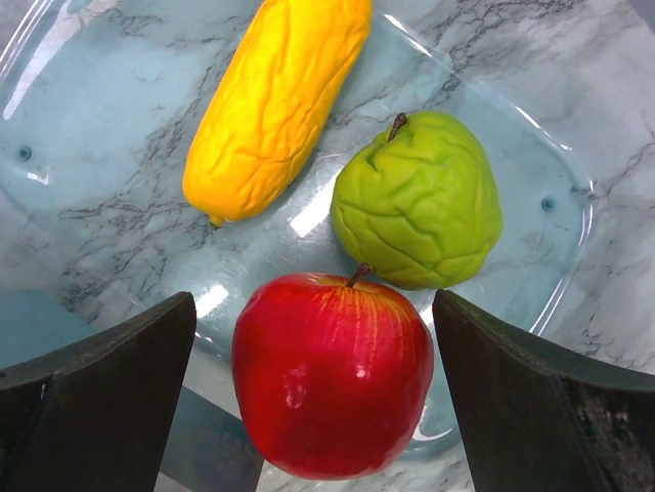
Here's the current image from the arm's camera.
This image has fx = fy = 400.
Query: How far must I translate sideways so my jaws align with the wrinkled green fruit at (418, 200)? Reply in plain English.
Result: It comes to 3.6 centimetres to the right.
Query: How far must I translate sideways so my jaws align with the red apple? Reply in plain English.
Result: It comes to 0.7 centimetres to the right.
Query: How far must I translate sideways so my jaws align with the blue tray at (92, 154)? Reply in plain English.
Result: It comes to 11.4 centimetres to the left.
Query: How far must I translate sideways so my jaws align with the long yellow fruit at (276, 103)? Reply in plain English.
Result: It comes to 1.4 centimetres to the left.
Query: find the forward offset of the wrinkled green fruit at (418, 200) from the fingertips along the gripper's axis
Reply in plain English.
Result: The wrinkled green fruit at (418, 200): 2.0 centimetres.
